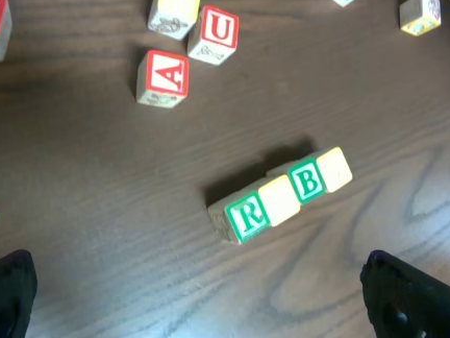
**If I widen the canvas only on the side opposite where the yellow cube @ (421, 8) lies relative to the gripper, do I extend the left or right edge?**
Left.

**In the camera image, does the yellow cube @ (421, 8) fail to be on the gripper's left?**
Yes.

